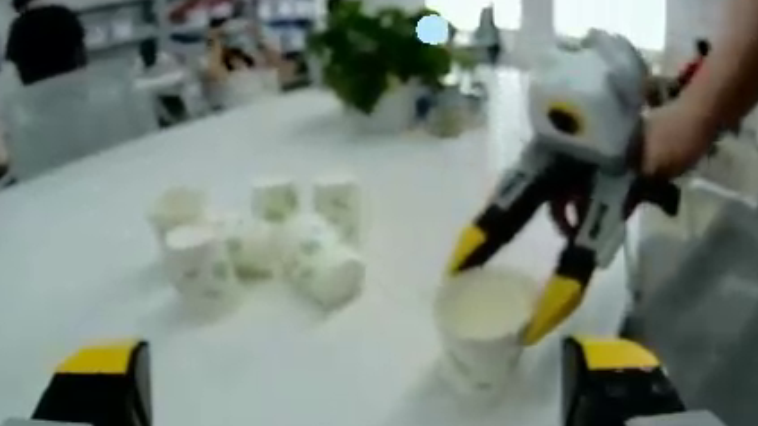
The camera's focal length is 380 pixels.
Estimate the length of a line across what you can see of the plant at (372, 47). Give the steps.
Real span: about 21.6 cm
Edges: (323, 71), (414, 28)
Span in pixels = sqrt((414 - 323)^2 + (71 - 28)^2) = 101 px
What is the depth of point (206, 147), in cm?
87.8
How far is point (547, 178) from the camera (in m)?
0.25
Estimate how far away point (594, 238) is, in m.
0.20
